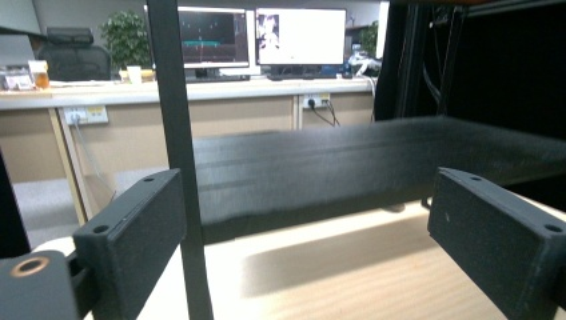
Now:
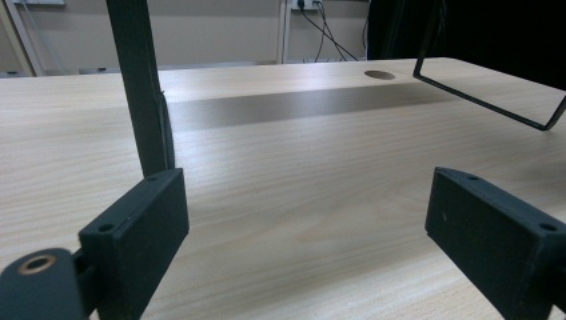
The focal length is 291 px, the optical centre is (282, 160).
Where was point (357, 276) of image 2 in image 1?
out of view
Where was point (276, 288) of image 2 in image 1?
out of view
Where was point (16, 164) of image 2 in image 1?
out of view
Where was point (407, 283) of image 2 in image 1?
out of view
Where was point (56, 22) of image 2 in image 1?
[100, 135]
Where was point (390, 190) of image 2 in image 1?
out of view
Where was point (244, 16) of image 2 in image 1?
[261, 117]
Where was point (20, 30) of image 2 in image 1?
[70, 144]
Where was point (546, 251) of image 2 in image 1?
on the gripper
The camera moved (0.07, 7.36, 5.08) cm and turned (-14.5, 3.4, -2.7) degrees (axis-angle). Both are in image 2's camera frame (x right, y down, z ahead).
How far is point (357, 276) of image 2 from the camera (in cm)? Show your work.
In image 1: out of view, so can't triangulate
Depth: about 18.0 cm
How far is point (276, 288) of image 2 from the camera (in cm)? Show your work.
In image 1: out of view, so can't triangulate
Depth: about 17.0 cm
